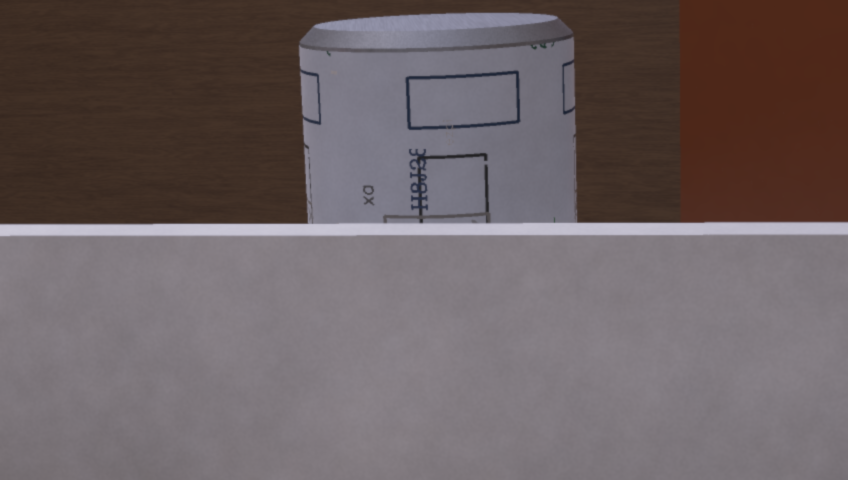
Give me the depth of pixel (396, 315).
Approx. 332 mm.
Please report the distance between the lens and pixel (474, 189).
Approx. 411 mm.
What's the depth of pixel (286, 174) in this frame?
Approx. 3429 mm.
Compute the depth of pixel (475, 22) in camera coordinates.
Approx. 429 mm.
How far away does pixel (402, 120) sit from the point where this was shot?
Approx. 408 mm.
